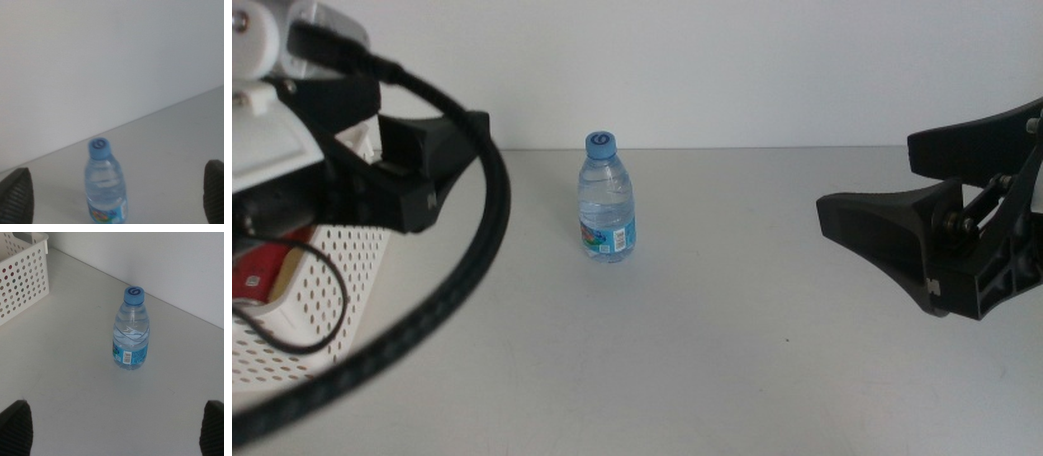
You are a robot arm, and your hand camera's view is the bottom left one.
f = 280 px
(1) to reach the bottle located at (130, 331) do the jaws go right? True or false?
Solution: True.
(2) Advance the TCP 800 mm along its approach direction: would it remain short of the bottle located at (130, 331)? True or false?
Solution: False.
